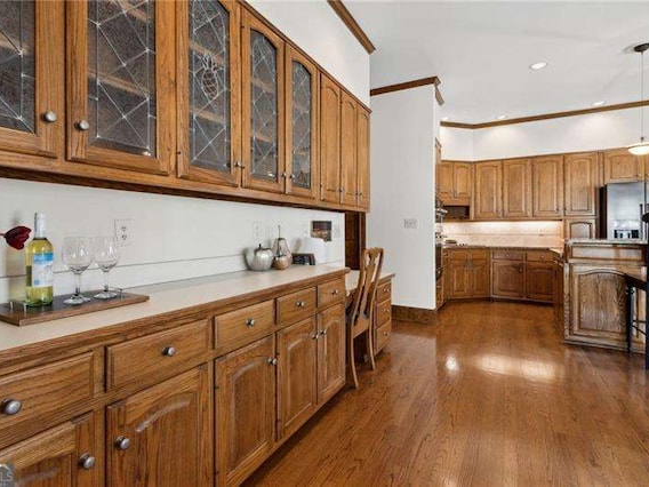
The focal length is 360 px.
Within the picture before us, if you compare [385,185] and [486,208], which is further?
[486,208]

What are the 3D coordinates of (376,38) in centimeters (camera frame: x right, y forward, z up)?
(51, 365, 205)

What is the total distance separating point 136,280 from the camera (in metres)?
1.66

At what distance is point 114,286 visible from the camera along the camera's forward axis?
1.57 metres

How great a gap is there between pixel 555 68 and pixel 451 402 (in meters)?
4.17

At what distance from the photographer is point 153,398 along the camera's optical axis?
110cm

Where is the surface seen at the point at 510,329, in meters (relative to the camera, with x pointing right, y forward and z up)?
(2.17, 4.36, -1.01)

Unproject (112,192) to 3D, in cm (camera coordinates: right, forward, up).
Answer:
(-94, 157, 22)

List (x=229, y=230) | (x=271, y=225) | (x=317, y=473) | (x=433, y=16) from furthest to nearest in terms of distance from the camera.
(x=433, y=16) → (x=271, y=225) → (x=229, y=230) → (x=317, y=473)

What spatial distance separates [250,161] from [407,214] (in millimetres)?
3075

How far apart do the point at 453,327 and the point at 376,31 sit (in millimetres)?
3362

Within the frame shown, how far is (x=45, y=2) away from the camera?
3.40 ft

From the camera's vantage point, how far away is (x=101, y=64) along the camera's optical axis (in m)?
1.21

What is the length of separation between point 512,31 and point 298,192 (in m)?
2.87

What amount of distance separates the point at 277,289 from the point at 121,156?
2.81 ft

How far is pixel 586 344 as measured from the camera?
3711 millimetres

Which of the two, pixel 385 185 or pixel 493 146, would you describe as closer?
pixel 385 185

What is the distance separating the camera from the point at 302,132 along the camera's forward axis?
2.52 m

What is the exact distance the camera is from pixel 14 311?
1.04 metres

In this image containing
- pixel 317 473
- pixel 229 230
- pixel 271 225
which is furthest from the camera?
pixel 271 225

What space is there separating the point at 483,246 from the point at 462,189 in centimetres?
110

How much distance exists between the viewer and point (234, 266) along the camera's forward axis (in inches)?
90.3

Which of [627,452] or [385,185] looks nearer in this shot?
[627,452]
